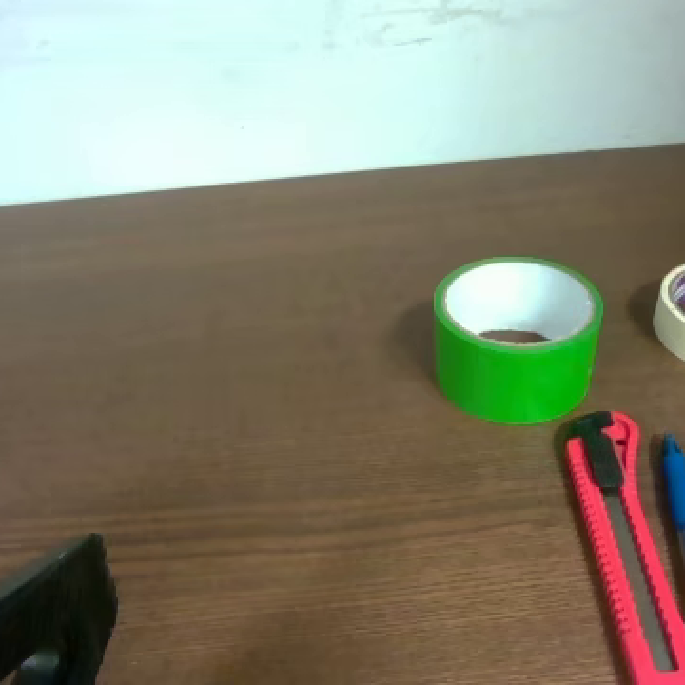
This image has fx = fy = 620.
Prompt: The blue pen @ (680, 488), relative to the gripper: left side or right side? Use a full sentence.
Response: In this image, the blue pen @ (680, 488) sits on the gripper's right.

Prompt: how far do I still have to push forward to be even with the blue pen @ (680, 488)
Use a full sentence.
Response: Counting only the direction the gripper points, the blue pen @ (680, 488) is ahead of the jaw tips by 15.3 cm.

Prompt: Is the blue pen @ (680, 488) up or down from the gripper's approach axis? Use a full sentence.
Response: For pointing at the blue pen @ (680, 488), the required vertical shift in the gripper's own frame is down.

